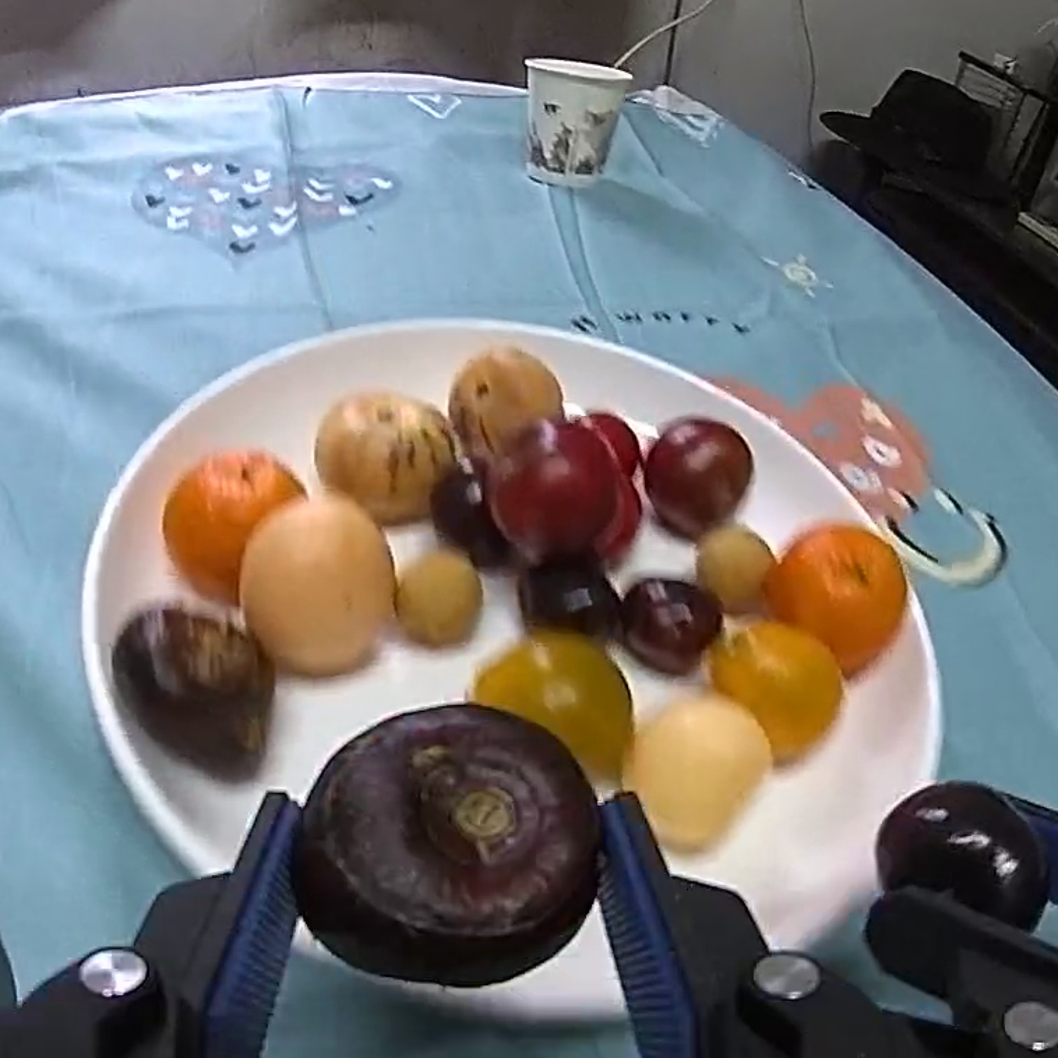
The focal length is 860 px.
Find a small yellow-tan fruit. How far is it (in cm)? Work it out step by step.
Pixel: (318, 560)
Edges: (293, 502), (342, 672)
Apparent size = sqrt((342 - 293)^2 + (672 - 502)^2) = 177 px
Actual size: about 4.8 cm
Distance from the camera = focal length * actual size / apparent size = 860 * 4.8 / 177 = 23.3 cm
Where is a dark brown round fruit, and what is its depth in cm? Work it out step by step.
Pixel: (450, 831)
Edges: (299, 827), (597, 860)
Apparent size = sqrt((597 - 299)^2 + (860 - 827)^2) = 300 px
Actual size: about 3.9 cm
Distance from the camera = focal length * actual size / apparent size = 860 * 3.9 / 300 = 11.2 cm
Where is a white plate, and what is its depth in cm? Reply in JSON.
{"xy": [799, 850], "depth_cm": 21.5}
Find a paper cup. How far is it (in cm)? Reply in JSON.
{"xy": [574, 101], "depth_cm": 49.0}
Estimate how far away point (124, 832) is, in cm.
20.8
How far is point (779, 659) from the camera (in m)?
0.222
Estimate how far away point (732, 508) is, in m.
0.290
